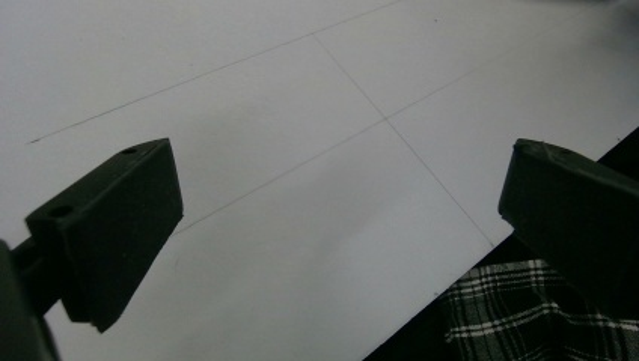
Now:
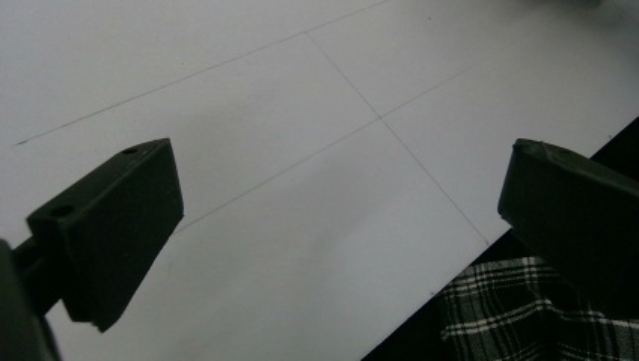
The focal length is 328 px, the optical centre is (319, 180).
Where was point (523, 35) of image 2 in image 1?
[530, 37]
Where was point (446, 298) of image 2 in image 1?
[451, 300]
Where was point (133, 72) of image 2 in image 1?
[142, 73]
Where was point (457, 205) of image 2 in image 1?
[461, 206]
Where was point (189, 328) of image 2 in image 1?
[193, 325]
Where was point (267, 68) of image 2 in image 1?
[273, 69]
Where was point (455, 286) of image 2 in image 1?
[460, 288]
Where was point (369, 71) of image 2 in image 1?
[375, 73]
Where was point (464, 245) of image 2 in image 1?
[469, 247]
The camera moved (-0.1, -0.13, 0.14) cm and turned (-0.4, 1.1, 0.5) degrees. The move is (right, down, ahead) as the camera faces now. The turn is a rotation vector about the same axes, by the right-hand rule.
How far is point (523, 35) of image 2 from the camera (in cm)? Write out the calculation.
In image 1: (530, 37)
Lens distortion: small
With the camera's turn undone = (530, 37) rotated by (0.4, -1.1, -0.5) degrees = (521, 34)
Disparity in x = 521 - 523 = -2 px, too small to triangulate
Depth ≈ 28.9 cm
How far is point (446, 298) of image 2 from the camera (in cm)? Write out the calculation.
In image 1: (451, 300)
Lens distortion: small
With the camera's turn undone = (451, 300) rotated by (0.4, -1.1, -0.5) degrees = (444, 295)
Disparity in y = 295 - 298 = -3 px, too small to triangulate
Depth ≈ 19.2 cm
